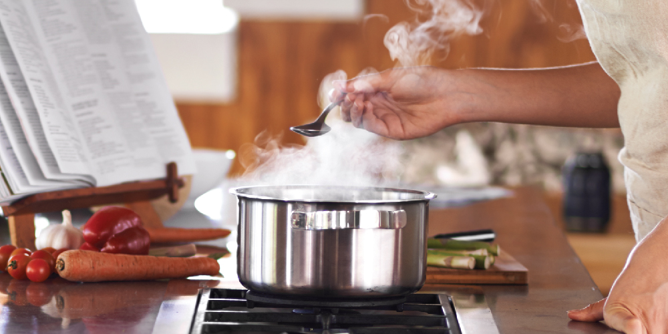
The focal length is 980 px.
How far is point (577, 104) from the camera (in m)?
1.236
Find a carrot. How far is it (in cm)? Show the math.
Location: (130, 267)
Opposite edges: (55, 266), (220, 267)
Size in the image = √((220 - 55)² + (267 - 266)²) = 165 px
Real size ≈ 18.6 cm
Depth = focal length · real size / size in the image = 980 · 18.6 / 165 = 110.5 cm
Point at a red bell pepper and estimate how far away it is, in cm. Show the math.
Location: (115, 232)
Opposite edges: (83, 227), (149, 237)
Size in the image = √((149 - 83)² + (237 - 227)²) = 67 px
Real size ≈ 8.2 cm
Depth = focal length · real size / size in the image = 980 · 8.2 / 67 = 119.9 cm
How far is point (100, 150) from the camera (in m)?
1.328
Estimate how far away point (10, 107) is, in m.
1.224
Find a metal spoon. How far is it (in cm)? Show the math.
Location: (318, 122)
Opposite edges: (302, 135), (345, 96)
Size in the image = √((345 - 302)² + (135 - 96)²) = 58 px
Real size ≈ 6.6 cm
Depth = focal length · real size / size in the image = 980 · 6.6 / 58 = 111.5 cm
